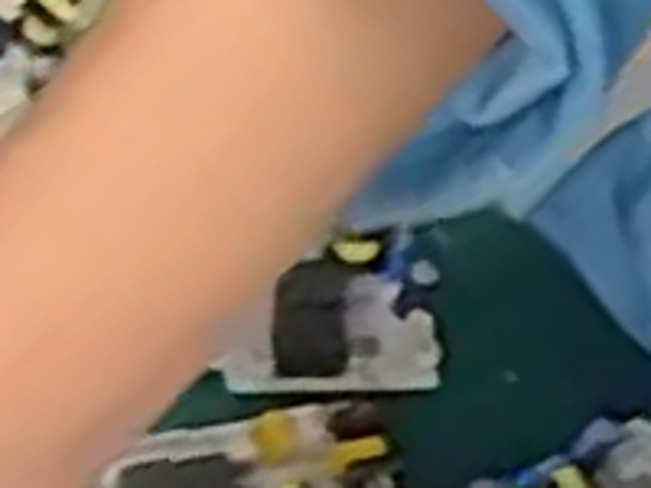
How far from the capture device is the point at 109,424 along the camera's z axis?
0.326 m

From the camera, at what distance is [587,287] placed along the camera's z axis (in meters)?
0.561

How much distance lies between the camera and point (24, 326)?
306 mm

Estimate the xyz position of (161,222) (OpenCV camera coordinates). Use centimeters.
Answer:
(-2.9, -0.4, 32.3)

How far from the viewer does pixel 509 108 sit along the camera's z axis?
372mm

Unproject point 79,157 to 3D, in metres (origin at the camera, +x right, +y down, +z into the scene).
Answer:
(-0.043, -0.015, 0.317)

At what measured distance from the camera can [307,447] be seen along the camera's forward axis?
1.716 ft

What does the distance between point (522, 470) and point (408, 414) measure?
37 millimetres

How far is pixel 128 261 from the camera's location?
12.60 inches

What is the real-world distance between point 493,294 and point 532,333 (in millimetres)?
17

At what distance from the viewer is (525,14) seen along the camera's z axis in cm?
33.4

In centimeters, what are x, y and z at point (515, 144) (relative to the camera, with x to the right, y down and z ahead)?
(3.9, -2.0, 38.1)

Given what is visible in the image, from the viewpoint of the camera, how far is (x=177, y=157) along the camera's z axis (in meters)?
0.323

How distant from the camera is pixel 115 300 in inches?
12.58
